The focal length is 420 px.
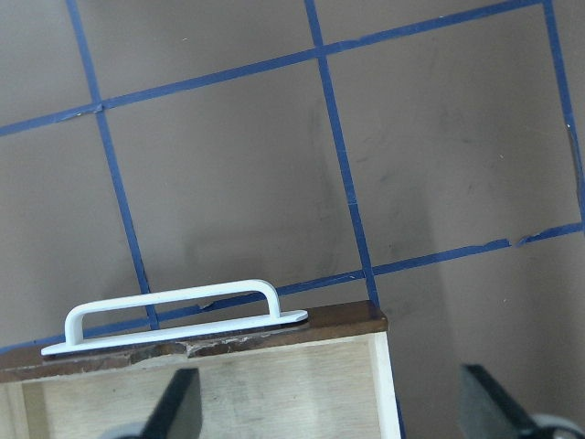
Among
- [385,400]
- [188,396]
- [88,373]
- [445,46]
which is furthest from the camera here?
[445,46]

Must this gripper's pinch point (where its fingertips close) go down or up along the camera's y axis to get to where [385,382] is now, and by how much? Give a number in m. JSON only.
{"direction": "down", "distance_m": 0.061}

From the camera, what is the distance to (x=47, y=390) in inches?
14.43

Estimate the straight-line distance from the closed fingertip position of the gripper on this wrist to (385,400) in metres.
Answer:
0.182

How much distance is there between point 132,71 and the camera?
449 millimetres

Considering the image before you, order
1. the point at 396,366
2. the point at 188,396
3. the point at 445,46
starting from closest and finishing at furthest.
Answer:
the point at 188,396 → the point at 445,46 → the point at 396,366

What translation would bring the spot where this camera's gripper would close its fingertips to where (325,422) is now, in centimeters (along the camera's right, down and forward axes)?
(1.5, 11.3, 20.1)

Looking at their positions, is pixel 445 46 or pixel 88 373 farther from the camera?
pixel 445 46

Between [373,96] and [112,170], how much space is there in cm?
29.1

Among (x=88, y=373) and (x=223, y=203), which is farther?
(x=223, y=203)

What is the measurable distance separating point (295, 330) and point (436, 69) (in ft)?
1.032

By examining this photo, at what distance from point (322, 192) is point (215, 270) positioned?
0.146 meters

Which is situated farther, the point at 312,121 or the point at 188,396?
the point at 312,121

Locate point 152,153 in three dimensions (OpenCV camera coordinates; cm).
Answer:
(-15.3, -7.3, 45.8)

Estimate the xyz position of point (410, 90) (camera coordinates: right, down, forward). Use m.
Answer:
(0.123, -0.138, 0.447)

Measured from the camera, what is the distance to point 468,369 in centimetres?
13.9

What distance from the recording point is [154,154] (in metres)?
0.458

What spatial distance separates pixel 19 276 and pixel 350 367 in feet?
1.241

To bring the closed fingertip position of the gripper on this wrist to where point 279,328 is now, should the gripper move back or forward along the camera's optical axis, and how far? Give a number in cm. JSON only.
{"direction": "forward", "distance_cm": 14.4}

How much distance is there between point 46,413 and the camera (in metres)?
0.367

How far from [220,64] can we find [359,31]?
0.149m

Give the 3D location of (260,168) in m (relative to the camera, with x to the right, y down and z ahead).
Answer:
(-0.035, -0.057, 0.458)

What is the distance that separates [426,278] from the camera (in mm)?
467

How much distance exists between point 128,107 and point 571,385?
577 millimetres

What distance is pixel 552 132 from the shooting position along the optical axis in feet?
1.473

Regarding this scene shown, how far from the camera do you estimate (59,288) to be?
1.557 ft

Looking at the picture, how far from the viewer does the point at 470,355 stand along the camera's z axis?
0.474m
